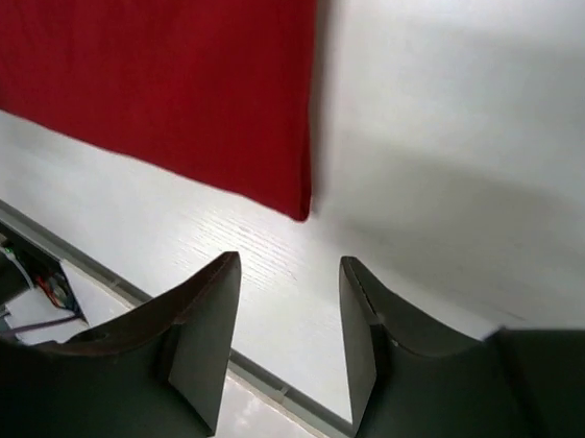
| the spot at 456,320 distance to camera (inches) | 6.9 |
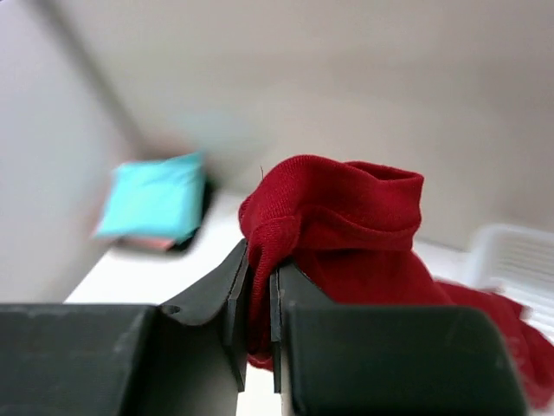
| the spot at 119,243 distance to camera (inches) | 35.5 |
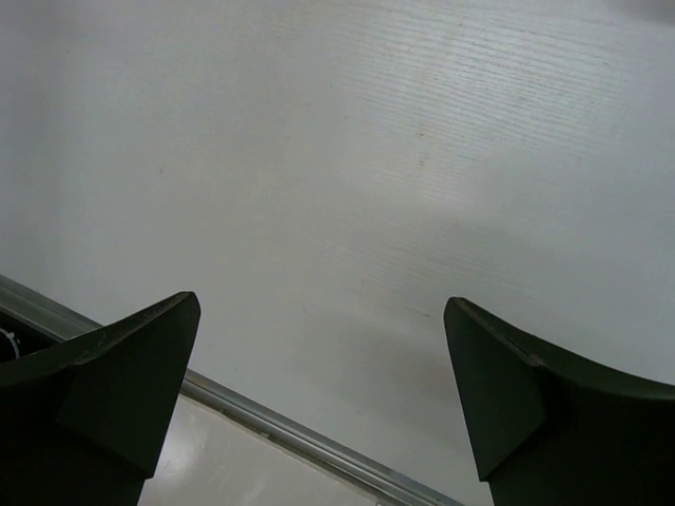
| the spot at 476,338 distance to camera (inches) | 4.6 |
